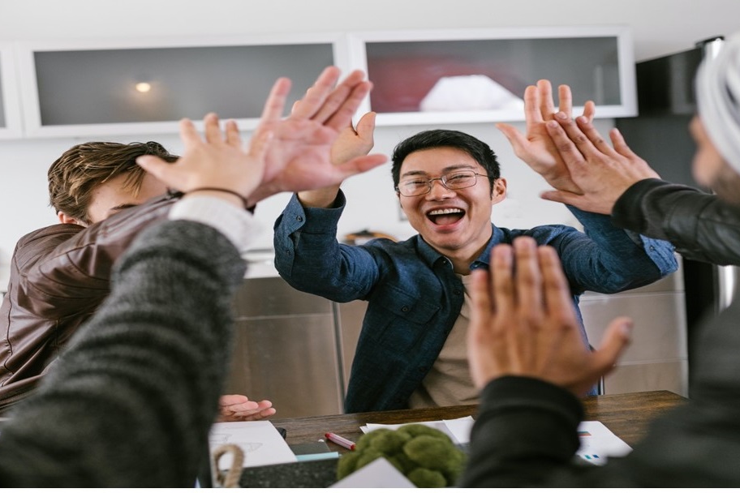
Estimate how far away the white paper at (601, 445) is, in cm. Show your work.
Endpoints: (579, 449), (632, 449)
Real span ≈ 8.8 cm
Span in the image = 632 - 579 = 53 px
Focal length ≈ 850 px
Distance = focal length × real span / span in the image = 850 × 8.8 / 53 = 141.1 cm
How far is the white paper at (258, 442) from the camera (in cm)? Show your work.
Endpoints: (210, 447), (287, 443)
Real span ≈ 13.4 cm
Span in the image = √((287 - 210)² + (447 - 443)²) = 77 px
Distance = focal length × real span / span in the image = 850 × 13.4 / 77 = 147.9 cm
